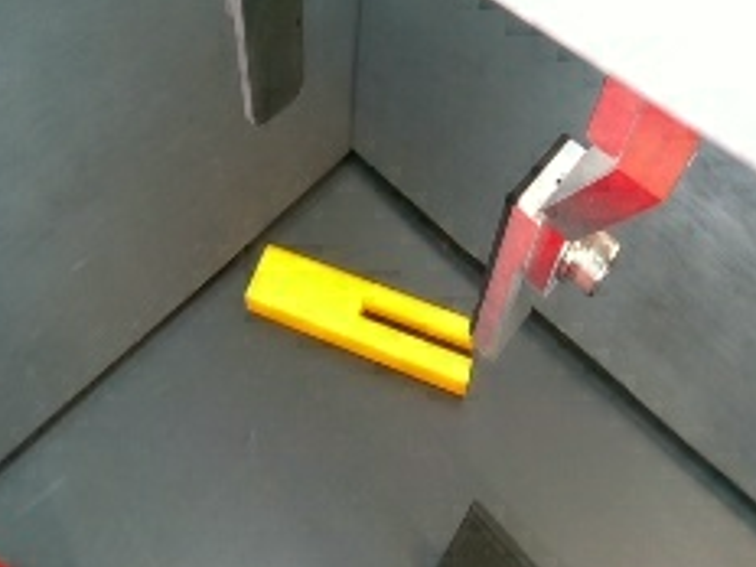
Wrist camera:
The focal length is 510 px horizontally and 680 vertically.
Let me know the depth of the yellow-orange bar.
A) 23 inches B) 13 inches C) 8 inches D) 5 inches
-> B
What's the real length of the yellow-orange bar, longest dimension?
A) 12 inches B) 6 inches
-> B
